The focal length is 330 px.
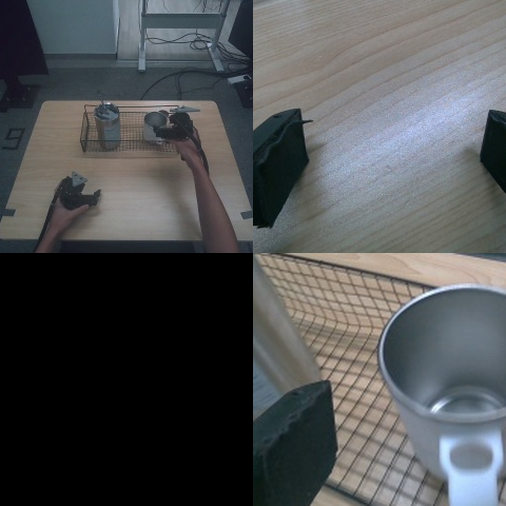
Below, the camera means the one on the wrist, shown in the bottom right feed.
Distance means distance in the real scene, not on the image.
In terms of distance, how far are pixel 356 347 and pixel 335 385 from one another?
4.4 centimetres

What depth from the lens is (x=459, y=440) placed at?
0.477ft

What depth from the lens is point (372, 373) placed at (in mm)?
293

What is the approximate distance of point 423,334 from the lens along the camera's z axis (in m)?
0.203

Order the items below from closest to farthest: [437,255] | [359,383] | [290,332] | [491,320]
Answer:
[491,320], [290,332], [359,383], [437,255]

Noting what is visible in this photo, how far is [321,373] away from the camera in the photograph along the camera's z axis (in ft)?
1.006

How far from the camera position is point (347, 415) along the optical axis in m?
0.272

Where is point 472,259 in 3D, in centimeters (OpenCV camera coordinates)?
(10.3, -13.5, 35.6)

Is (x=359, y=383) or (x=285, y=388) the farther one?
(x=359, y=383)

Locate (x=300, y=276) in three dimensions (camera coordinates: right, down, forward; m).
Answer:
(-0.089, -0.121, 0.408)

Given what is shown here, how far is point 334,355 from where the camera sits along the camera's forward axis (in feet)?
1.040

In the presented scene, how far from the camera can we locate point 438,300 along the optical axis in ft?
0.615

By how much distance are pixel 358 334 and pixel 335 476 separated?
139 millimetres

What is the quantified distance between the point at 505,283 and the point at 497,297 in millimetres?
167

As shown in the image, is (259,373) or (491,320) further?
(259,373)

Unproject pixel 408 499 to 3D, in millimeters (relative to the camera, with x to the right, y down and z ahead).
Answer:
(20, 80, 221)

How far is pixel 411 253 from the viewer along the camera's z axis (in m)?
0.389

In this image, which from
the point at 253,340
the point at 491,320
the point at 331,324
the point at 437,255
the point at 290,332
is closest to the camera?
the point at 491,320

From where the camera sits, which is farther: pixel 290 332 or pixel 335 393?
pixel 335 393

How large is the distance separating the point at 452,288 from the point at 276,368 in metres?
0.133

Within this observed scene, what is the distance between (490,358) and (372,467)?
4.49 inches

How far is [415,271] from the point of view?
1.201 feet

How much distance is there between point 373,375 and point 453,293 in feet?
0.406
